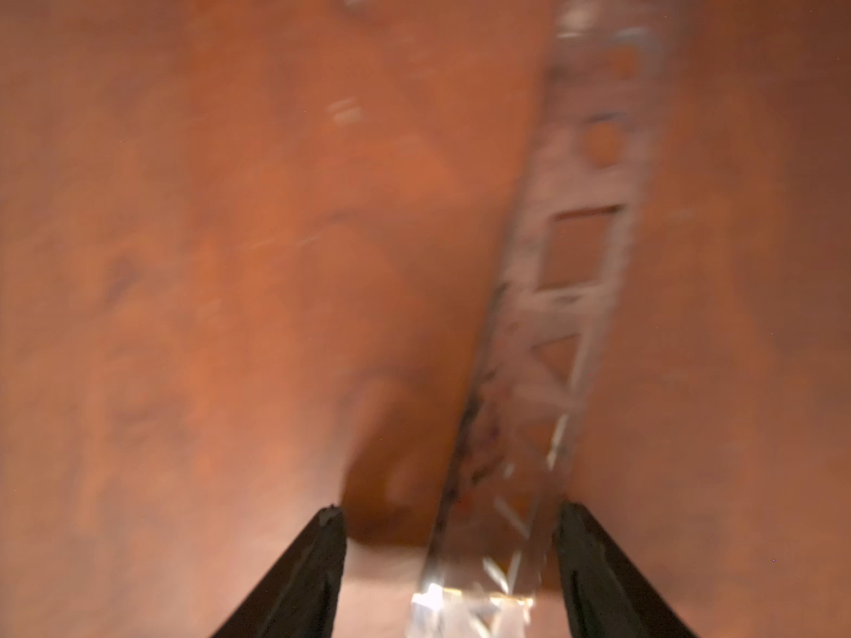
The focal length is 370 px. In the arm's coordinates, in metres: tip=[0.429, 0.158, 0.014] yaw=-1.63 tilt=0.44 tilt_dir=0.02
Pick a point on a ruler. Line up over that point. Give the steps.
Ruler: at (563, 316)
Spot straight below the gripper: (459, 523)
Offset right in the image ≈ 0.027 m
Offset up in the image ≈ 0.053 m
Image right, in the arm's axes = (cos(yaw), sin(yaw)) = (cos(-1.63), sin(-1.63)) = (-0.059, -0.998)
Image up, in the arm's axes = (-sin(yaw), cos(yaw)) = (0.998, -0.059)
Move = offset right × image right + offset up × image up = 0.027 × (-0.059, -0.998) + 0.053 × (0.998, -0.059) = (0.051, -0.030) m
New position = tip + move = (0.429, 0.158) + (0.051, -0.030) = (0.480, 0.128) m
Length of the move = √(0.051² + (-0.030)²) = 0.059 m
Lined up to begin with (within 0.02 m)? 0.059 ≥ 0.02, so no
